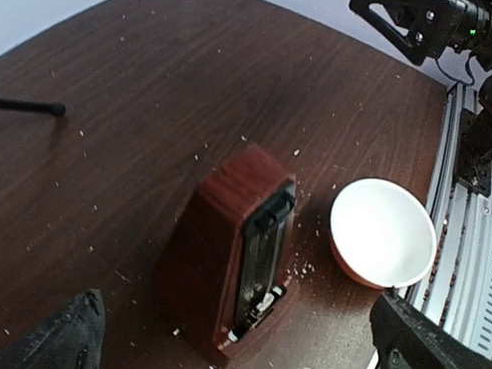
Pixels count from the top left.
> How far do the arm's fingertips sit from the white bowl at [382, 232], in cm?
28.2 centimetres
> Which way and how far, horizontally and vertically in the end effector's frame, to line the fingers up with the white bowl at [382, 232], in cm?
15.3 centimetres to the right and 13.6 centimetres down
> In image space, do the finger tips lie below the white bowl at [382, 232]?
yes
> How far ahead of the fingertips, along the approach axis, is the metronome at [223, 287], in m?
0.047 metres
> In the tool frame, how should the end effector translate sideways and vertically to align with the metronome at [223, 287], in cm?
0.7 centimetres to the left and 4.2 centimetres down
